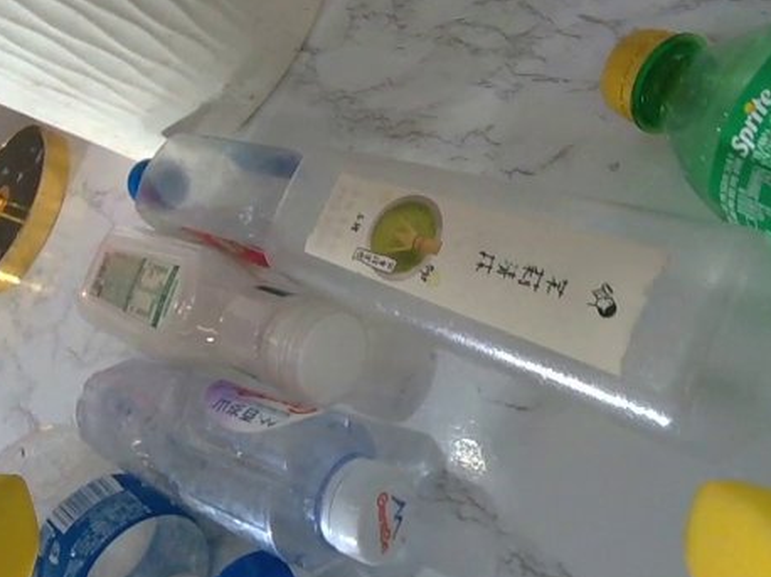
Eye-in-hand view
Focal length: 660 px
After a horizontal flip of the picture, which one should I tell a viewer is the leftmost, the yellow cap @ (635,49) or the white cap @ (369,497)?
the yellow cap

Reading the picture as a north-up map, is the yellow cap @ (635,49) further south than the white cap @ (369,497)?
no

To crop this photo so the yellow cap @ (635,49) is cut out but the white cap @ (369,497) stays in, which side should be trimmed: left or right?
right

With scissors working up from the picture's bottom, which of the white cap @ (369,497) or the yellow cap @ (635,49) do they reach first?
the white cap

